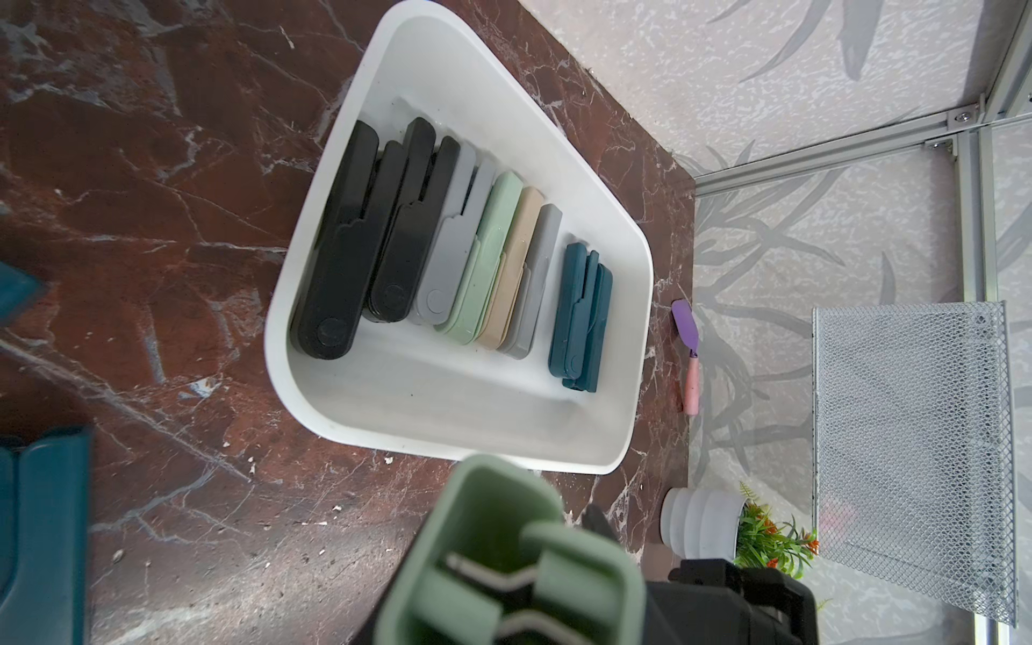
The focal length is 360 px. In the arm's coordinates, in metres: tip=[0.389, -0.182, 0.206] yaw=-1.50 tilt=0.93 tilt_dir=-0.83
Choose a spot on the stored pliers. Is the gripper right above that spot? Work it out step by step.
Stored pliers: pixel (452, 239)
Where the gripper would land: (514, 525)
Offset right in the image ≈ 0.095 m, after correcting for the viewing angle (in raw pixels, the point is left of the landing spot)
Offset up in the image ≈ 0.118 m
Image right, in the arm's axes = (cos(yaw), sin(yaw)) = (cos(-1.50), sin(-1.50)) = (0.071, -0.997)
Image up, in the arm's axes = (-sin(yaw), cos(yaw)) = (0.997, 0.071)
Move = offset right × image right + offset up × image up = 0.095 × (0.071, -0.997) + 0.118 × (0.997, 0.071) = (0.124, -0.086) m
New position = tip + move = (0.389, -0.182) + (0.124, -0.086) = (0.513, -0.268) m
Length of the move = √(0.124² + (-0.086)²) = 0.151 m
Lined up (within 0.02 m)? 0.151 ≥ 0.02, so no
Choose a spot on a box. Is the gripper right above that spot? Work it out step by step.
Box: pixel (463, 424)
Where the gripper would land: (514, 525)
Offset right in the image ≈ 0.132 m, after correcting for the viewing angle (in raw pixels, the point is left of the landing spot)
Offset up in the image ≈ -0.023 m, after correcting for the viewing angle (in raw pixels, the point is above the landing spot)
Image right, in the arm's axes = (cos(yaw), sin(yaw)) = (cos(-1.50), sin(-1.50)) = (0.071, -0.997)
Image up, in the arm's axes = (-sin(yaw), cos(yaw)) = (0.997, 0.071)
Move = offset right × image right + offset up × image up = 0.132 × (0.071, -0.997) + (-0.023) × (0.997, 0.071) = (-0.014, -0.133) m
New position = tip + move = (0.389, -0.182) + (-0.014, -0.133) = (0.375, -0.315) m
Length of the move = √((-0.014)² + (-0.133)²) = 0.134 m
Lined up (within 0.02 m)? 0.134 ≥ 0.02, so no
